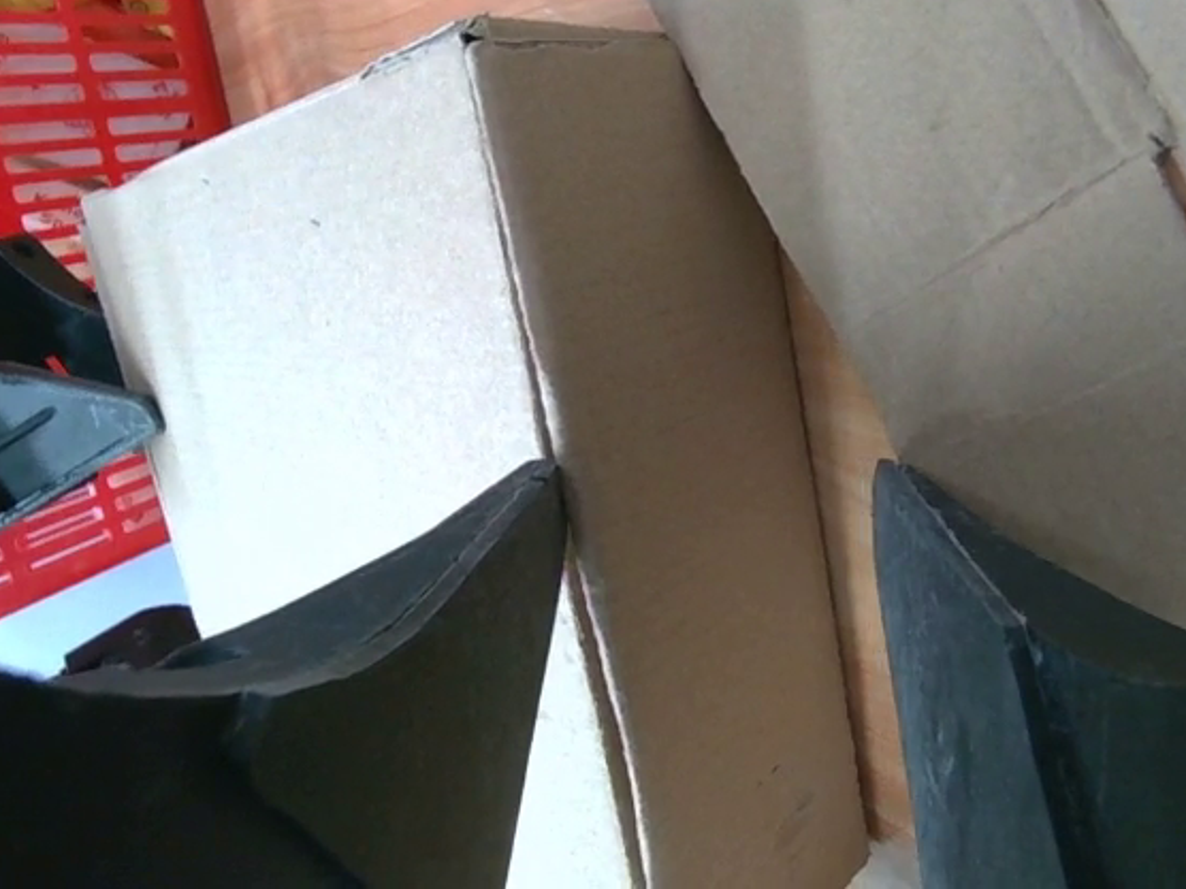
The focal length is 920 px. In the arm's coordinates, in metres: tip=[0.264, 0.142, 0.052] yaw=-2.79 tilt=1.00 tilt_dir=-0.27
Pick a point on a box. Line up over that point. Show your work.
Box: pixel (969, 30)
Going straight down, the gripper lands at: (865, 416)
Offset right in the image ≈ 0.021 m
Offset up in the image ≈ 0.069 m
Image right, in the arm's axes = (cos(yaw), sin(yaw)) = (cos(-2.79), sin(-2.79)) = (-0.939, -0.344)
Image up, in the arm's axes = (-sin(yaw), cos(yaw)) = (0.344, -0.939)
Move = offset right × image right + offset up × image up = 0.021 × (-0.939, -0.344) + 0.069 × (0.344, -0.939) = (0.004, -0.072) m
New position = tip + move = (0.264, 0.142) + (0.004, -0.072) = (0.268, 0.070) m
Length of the move = √(0.004² + (-0.072)²) = 0.072 m
Lined up to begin with (within 0.02 m)? 0.072 ≥ 0.02, so no
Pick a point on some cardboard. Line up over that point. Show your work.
Cardboard: pixel (442, 286)
Going straight down, the gripper lands at: (865, 416)
Offset right in the image ≈ -0.038 m
Offset up in the image ≈ 0.029 m
Image right, in the arm's axes = (cos(yaw), sin(yaw)) = (cos(-2.79), sin(-2.79)) = (-0.939, -0.344)
Image up, in the arm's axes = (-sin(yaw), cos(yaw)) = (0.344, -0.939)
Move = offset right × image right + offset up × image up = -0.038 × (-0.939, -0.344) + 0.029 × (0.344, -0.939) = (0.046, -0.014) m
New position = tip + move = (0.264, 0.142) + (0.046, -0.014) = (0.310, 0.128) m
Length of the move = √(0.046² + (-0.014)²) = 0.048 m
Lined up to begin with (within 0.02 m)? 0.048 ≥ 0.02, so no
